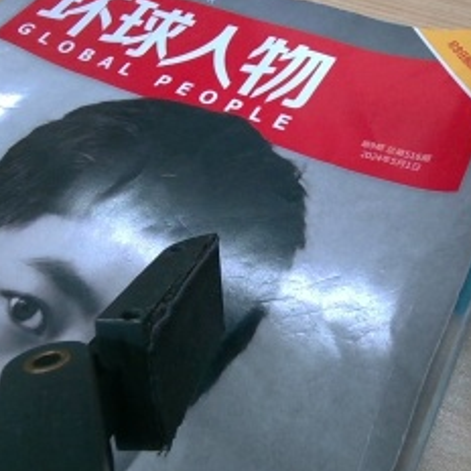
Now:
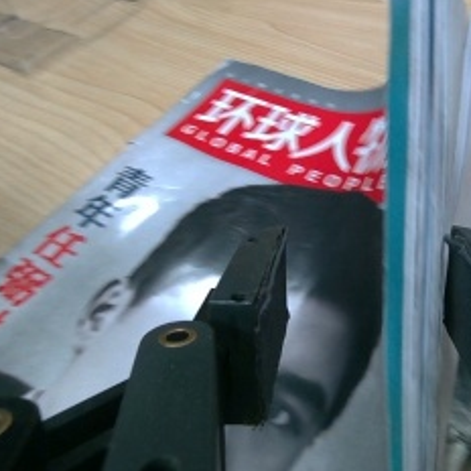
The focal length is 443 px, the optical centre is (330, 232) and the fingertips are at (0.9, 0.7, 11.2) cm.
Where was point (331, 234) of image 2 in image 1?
[207, 164]
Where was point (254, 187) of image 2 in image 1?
[109, 104]
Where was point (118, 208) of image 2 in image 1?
out of view
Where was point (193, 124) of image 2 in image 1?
[32, 22]
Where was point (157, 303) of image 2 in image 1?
out of view
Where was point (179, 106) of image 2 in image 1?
out of view
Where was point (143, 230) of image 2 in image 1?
out of view
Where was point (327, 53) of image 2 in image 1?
out of view
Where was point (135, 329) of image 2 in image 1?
out of view
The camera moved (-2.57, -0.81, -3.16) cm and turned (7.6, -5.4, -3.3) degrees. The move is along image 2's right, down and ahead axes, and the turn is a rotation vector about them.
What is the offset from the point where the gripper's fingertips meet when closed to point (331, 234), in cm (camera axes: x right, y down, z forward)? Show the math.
In image 1: (207, 164)
Lens distortion: small
With the camera's turn undone = (207, 164) rotated by (-7.6, 5.4, 3.3) degrees = (254, 219)
Disparity in x = 254 - 331 = -77 px
Pixels from centre = 254 - 330 = -76 px
Depth = (focal length * move right - pixels from centre * move ahead) / disparity = (443 * (-2.57) - (-76) * (-3.16)) / (-77) = (-1138.51 - 240.16) / (-77) = -1378.67 / (-77) = 17.9 cm
Right of the camera = (x - centre x) * depth / focal length = (331 - 330) * 17.9 / 443 = 0.0 cm
Down from the camera = (y - centre y) * depth / focal length = (234 - 232) * 17.9 / 443 = 0.1 cm
Offset = (right, down, depth) - fingertips = (0.0, 0.1, 17.9) - (0.9, 0.7, 11.2) = (-0.9, -0.6, 6.7) cm
Is that point where the fingertips would close? no
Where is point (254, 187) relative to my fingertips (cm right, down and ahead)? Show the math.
In image 1: (109, 104)
Lens distortion: small
With the camera's turn undone = (109, 104) rotated by (-7.6, 5.4, 3.3) degrees = (170, 159)
Disparity in x = 170 - 254 = -84 px
Pixels from centre = 170 - 330 = -160 px
Depth = (focal length * move right - pixels from centre * move ahead) / disparity = (443 * (-2.57) - (-160) * (-3.16)) / (-84) = (-1138.51 - 505.6) / (-84) = -1644.11 / (-84) = 19.6 cm
Right of the camera = (x - centre x) * depth / focal length = (254 - 330) * 19.6 / 443 = -3.4 cm
Down from the camera = (y - centre y) * depth / focal length = (187 - 232) * 19.6 / 443 = -2.0 cm
Offset = (right, down, depth) - fingertips = (-3.4, -2.0, 19.6) - (0.9, 0.7, 11.2) = (-4.3, -2.7, 8.4) cm
Is that point where the fingertips would close? no
